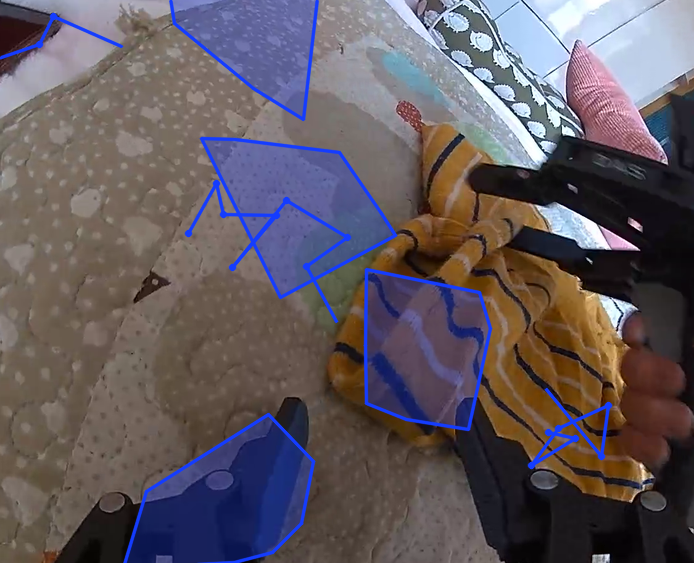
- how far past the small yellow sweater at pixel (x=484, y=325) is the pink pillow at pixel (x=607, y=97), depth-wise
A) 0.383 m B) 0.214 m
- A
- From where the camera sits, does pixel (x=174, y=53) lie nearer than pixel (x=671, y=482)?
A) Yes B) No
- B
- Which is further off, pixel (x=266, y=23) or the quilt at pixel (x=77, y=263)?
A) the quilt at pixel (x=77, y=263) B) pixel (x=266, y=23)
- B
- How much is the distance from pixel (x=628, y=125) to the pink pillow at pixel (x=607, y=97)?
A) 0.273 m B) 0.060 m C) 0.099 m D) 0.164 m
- C
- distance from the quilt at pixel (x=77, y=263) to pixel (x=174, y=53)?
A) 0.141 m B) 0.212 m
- A
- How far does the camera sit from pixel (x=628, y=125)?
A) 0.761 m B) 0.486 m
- B
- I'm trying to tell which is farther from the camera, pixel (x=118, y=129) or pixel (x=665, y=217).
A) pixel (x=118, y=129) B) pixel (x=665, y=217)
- A
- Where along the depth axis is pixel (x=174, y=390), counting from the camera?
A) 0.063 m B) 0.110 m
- B
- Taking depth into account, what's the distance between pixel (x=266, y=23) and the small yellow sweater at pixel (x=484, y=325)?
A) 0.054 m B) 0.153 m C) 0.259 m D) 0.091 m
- C
